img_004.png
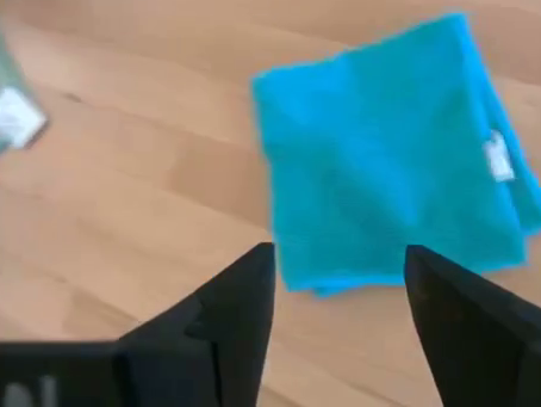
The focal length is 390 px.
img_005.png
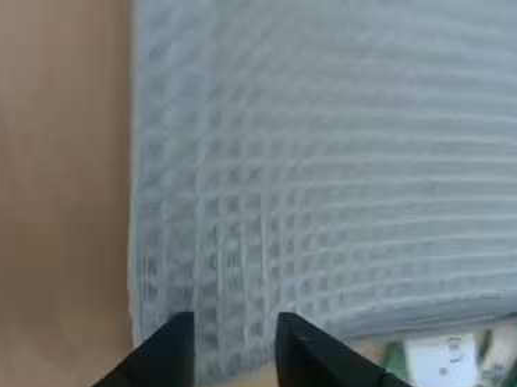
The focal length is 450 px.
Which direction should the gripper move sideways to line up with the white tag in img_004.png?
left
